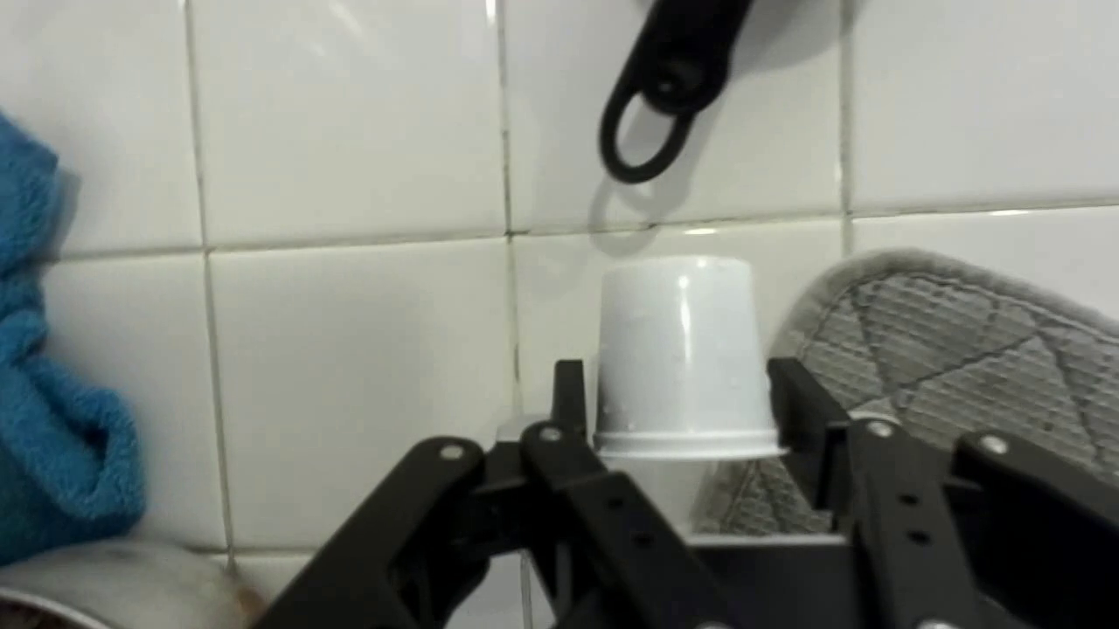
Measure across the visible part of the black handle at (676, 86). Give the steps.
Physical size ≈ 2.5 cm
Endpoints: (625, 62), (711, 102)
Apparent size = √((711 - 625)² + (102 - 62)²) = 95 px
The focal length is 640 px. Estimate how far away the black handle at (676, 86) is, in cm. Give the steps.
Distance from the camera = focal length · physical size / apparent size = 640 · 2.5 / 95 = 16.8 cm
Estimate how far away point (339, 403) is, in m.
0.231
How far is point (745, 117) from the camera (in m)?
0.210
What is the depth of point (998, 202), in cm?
20.4
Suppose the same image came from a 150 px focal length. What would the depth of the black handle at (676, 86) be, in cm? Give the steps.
Distance from the camera = focal length · physical size / apparent size = 150 · 2.5 / 95 = 3.9 cm
